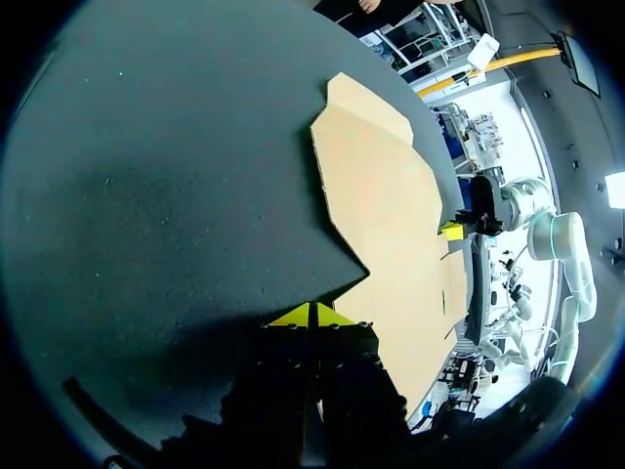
So how far away from us is point (x=312, y=307) in this picture? Reply in plain English.
Answer:
10.3 centimetres from the camera.
Measure the straight-line distance from point (x=332, y=194) to point (x=262, y=199). Reply in plain English.
Answer:
roughly 4.4 centimetres
How far is point (x=312, y=307) from point (x=171, y=141)? Reply in plain English.
Answer:
approx 10.8 centimetres
dist point (x=237, y=90) to point (x=380, y=256)? Reply in plain English.
Answer:
Roughly 15.3 centimetres.
Please report the distance between the lens and point (x=171, y=141). Reply in plain English.
Answer:
The depth is 7.2 centimetres.
Quick one: point (x=332, y=194) nearer the lens than point (x=150, y=153)?
Answer:
No.
